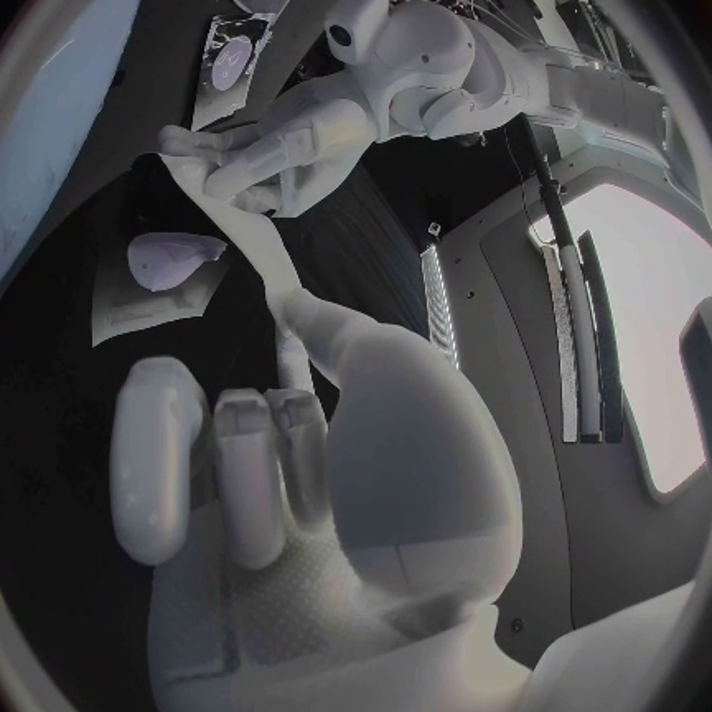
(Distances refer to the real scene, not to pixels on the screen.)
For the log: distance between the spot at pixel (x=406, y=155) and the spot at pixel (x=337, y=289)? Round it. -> 209 centimeters.
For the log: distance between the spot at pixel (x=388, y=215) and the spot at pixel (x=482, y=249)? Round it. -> 107 centimeters.
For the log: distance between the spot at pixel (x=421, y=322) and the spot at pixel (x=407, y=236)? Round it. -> 123 centimeters.
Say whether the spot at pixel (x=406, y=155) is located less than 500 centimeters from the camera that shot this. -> Yes.
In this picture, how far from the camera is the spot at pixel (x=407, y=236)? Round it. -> 274 centimeters.
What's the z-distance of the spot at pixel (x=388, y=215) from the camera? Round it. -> 235 centimeters.
